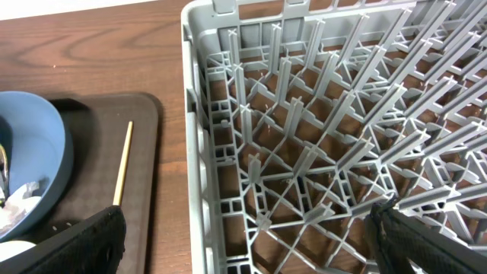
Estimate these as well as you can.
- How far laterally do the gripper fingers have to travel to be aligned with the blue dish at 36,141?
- 283 millimeters left
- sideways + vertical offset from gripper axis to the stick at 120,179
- 154 millimeters left, then 108 millimeters down
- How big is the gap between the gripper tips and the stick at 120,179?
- 265 millimeters
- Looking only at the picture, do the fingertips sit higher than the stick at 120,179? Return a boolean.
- False
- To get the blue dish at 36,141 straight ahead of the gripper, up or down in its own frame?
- Down
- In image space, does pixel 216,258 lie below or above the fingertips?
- Below
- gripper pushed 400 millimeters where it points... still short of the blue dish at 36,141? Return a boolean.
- False
